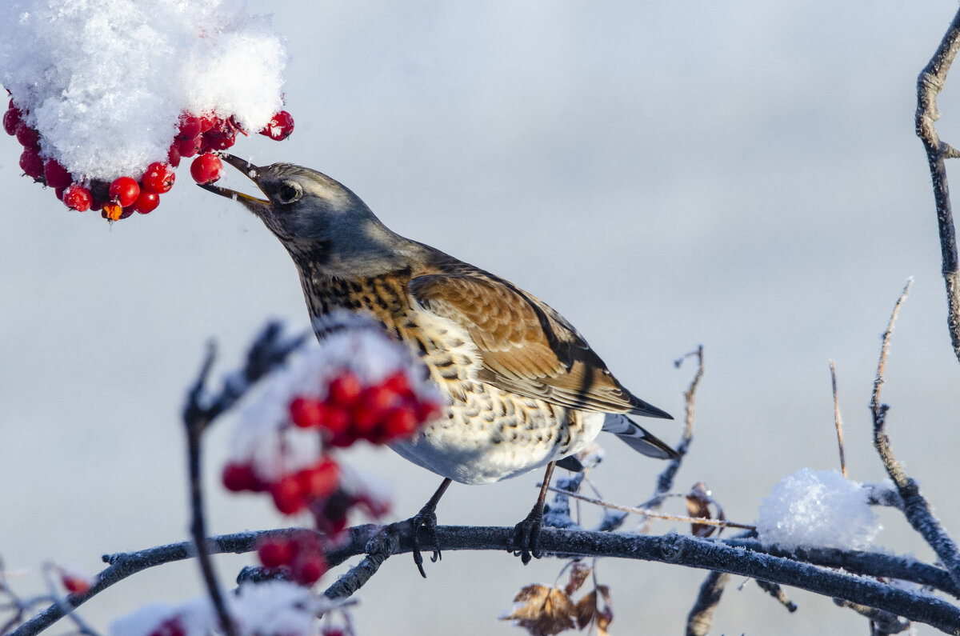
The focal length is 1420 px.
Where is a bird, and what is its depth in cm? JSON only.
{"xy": [458, 341], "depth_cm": 60.3}
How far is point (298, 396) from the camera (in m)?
0.327
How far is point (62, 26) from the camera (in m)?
0.433
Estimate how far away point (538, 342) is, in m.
0.647
